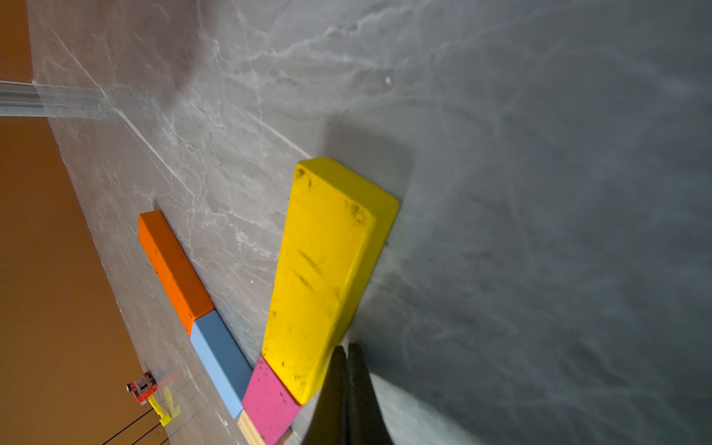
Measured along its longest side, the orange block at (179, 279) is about 3.4 inches.
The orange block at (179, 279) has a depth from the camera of 6.8 inches.
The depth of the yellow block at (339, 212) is 2.6 inches.
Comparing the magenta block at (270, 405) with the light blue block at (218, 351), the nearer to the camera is the magenta block.
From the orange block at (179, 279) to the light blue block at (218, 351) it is 2.2 inches.
